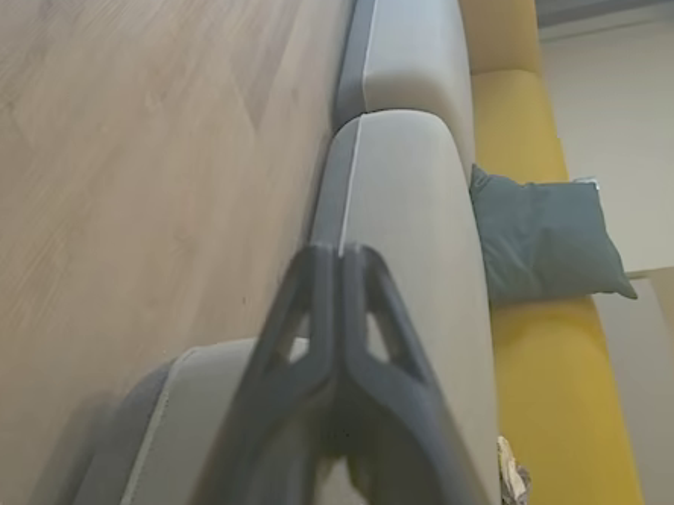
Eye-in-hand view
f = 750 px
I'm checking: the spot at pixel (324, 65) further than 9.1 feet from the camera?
no
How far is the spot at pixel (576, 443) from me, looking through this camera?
about 6 feet
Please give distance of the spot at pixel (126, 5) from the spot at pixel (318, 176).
about 3 feet
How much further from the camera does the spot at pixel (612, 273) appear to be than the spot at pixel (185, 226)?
about 3 feet
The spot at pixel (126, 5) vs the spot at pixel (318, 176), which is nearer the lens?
the spot at pixel (126, 5)
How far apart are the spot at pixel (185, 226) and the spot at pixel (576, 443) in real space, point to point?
about 4 feet
